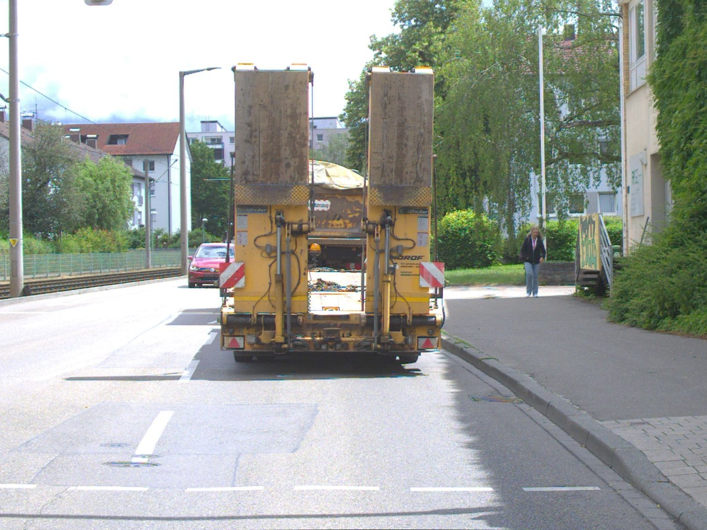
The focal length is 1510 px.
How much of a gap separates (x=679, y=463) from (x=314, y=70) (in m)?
7.85

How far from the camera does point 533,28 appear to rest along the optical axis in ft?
162

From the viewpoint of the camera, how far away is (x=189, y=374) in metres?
18.0

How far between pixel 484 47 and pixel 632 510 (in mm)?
42298

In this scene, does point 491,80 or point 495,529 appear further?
point 491,80

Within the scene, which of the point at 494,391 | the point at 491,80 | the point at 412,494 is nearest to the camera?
the point at 412,494

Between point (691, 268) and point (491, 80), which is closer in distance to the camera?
point (691, 268)

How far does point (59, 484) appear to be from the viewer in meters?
9.85

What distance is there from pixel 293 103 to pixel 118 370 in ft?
13.8

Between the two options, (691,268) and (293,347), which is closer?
(293,347)

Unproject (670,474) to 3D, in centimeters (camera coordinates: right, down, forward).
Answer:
(204, 134, 971)

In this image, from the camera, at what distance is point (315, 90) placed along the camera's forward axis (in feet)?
54.3

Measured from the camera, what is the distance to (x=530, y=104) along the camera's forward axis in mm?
48145

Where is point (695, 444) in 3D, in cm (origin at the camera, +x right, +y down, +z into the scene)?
(242, 126, 1070)

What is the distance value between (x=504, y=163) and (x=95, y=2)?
2441cm

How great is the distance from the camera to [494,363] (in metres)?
18.4

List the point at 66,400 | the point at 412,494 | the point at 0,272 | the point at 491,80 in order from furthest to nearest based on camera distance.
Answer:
the point at 0,272 > the point at 491,80 > the point at 66,400 > the point at 412,494

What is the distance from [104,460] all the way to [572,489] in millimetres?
3419

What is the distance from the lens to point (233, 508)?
29.7 feet

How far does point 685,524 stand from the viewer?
8389 mm

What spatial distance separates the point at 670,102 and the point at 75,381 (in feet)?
56.3

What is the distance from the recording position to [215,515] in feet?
29.0

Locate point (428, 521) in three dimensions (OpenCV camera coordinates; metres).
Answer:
(0.43, 1.45, 8.61)
